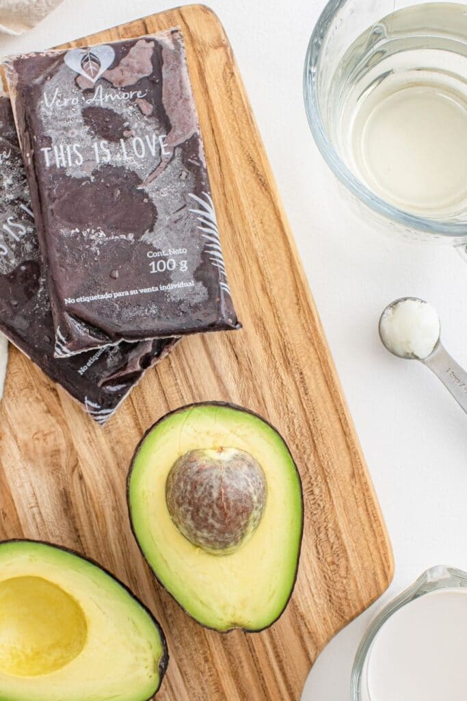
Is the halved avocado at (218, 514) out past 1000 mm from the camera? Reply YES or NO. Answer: NO.
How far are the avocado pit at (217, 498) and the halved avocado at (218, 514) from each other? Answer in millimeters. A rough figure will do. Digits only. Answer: 7
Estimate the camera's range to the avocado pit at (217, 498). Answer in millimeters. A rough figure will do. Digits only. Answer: 441
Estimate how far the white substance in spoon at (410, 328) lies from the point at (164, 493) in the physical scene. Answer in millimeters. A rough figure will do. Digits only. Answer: 145
